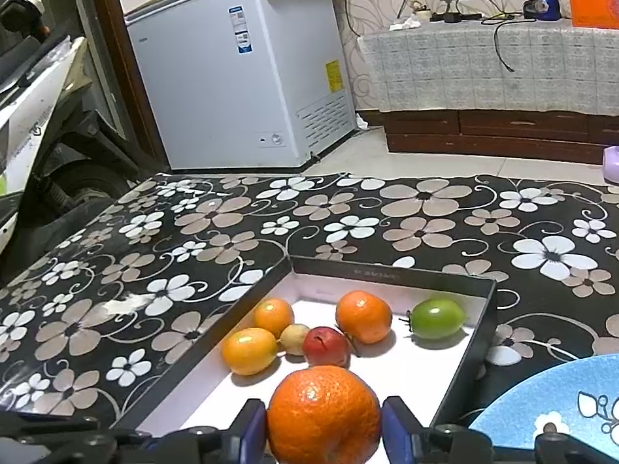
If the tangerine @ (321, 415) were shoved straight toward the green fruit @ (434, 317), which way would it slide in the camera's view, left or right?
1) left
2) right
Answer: 2) right
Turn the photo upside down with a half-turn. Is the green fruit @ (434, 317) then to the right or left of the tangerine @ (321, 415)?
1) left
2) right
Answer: 1) left
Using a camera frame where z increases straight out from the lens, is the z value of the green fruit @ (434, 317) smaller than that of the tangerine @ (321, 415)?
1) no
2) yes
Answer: 1) no
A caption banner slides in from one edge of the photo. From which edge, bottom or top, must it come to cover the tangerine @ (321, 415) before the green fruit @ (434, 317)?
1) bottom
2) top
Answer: 1) bottom
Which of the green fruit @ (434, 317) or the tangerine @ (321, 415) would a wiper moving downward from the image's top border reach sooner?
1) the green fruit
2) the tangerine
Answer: 1) the green fruit
